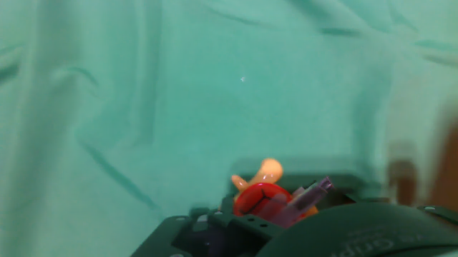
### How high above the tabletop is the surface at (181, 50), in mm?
Its height is 0 mm.

